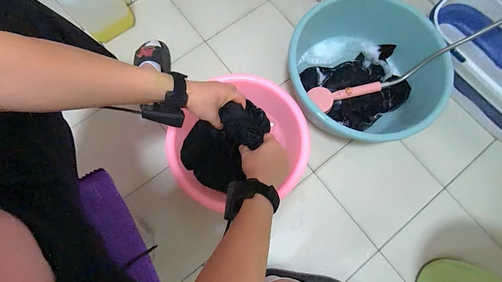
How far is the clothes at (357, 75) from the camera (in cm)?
76.1
